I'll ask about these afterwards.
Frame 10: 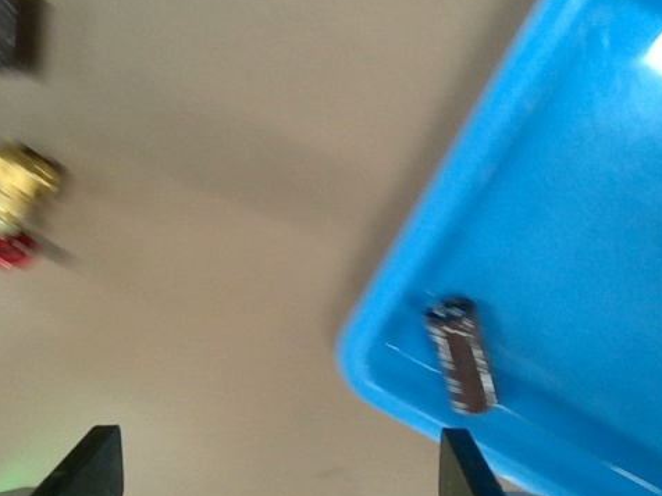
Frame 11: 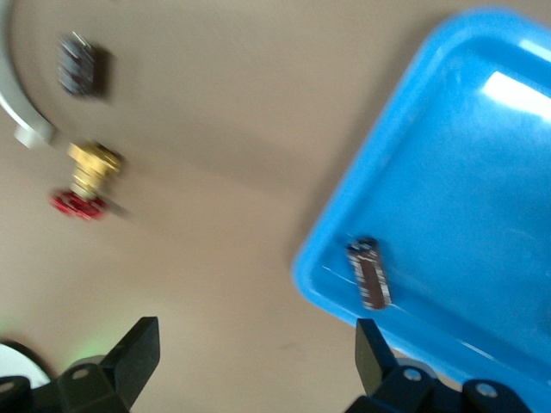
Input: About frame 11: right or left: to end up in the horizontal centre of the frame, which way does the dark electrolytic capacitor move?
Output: left
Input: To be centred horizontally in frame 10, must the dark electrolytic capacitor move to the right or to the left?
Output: left
